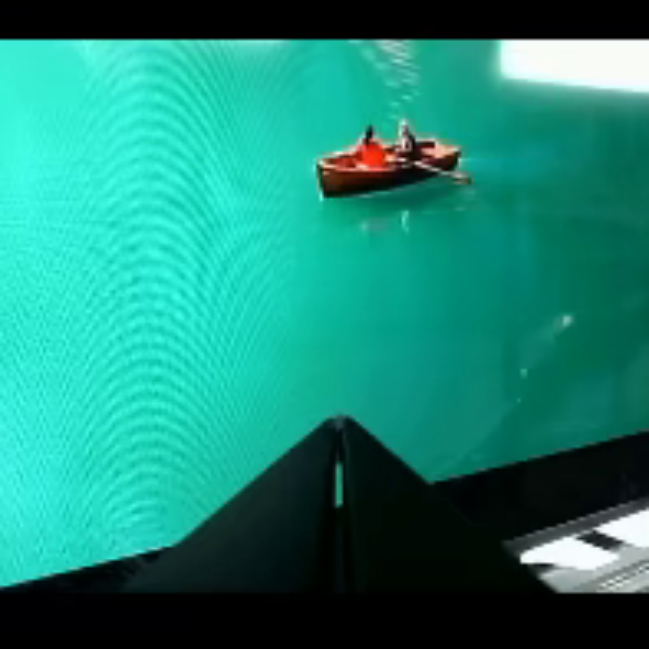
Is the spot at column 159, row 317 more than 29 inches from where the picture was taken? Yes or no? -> No
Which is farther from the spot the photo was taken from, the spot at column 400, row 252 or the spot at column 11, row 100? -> The spot at column 400, row 252
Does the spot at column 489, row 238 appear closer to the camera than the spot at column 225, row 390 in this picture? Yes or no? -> No
